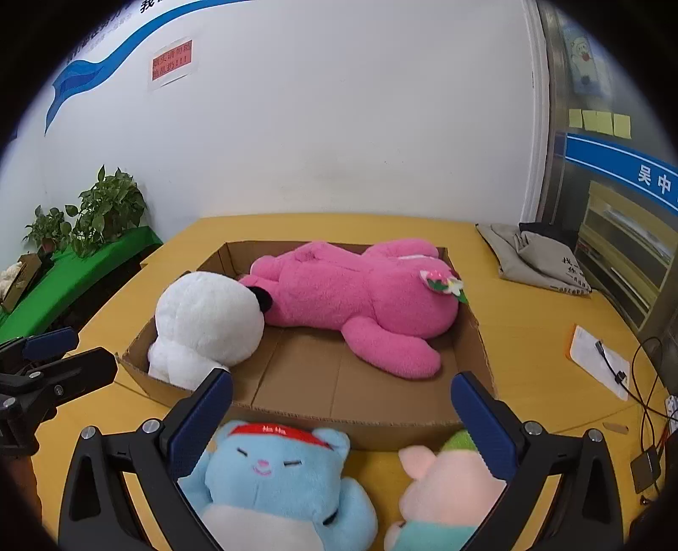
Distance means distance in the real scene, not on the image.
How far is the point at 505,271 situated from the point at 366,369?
0.422 meters

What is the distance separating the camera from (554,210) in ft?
2.304

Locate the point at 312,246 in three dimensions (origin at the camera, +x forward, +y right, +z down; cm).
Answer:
(38.4, -4.2, -7.0)

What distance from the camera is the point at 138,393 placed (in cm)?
28.6

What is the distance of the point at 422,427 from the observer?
0.194 metres

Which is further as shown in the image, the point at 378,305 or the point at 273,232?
the point at 273,232

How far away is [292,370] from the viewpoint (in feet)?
1.095

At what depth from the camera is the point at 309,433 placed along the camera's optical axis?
204 millimetres

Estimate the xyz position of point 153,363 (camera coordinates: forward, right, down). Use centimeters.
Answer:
(26.1, -24.0, 9.0)

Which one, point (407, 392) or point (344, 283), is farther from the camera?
point (344, 283)

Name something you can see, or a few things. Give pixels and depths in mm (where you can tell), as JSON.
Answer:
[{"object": "shallow cardboard box", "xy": [393, 419]}, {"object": "pale pink plush", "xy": [444, 482], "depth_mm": 145}, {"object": "big pink plush", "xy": [351, 293], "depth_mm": 341}, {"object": "grey cloth bag", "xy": [538, 258], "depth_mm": 508}, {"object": "red cap", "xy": [291, 434], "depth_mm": 189}, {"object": "white plush", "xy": [204, 322], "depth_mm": 266}]

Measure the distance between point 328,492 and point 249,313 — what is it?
0.735 ft

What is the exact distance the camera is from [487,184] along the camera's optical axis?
750mm

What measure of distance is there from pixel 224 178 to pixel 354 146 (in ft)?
1.624

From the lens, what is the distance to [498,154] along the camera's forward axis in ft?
2.238

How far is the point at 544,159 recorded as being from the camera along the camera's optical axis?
0.632m

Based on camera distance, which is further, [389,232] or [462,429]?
[389,232]

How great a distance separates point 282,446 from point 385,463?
129mm
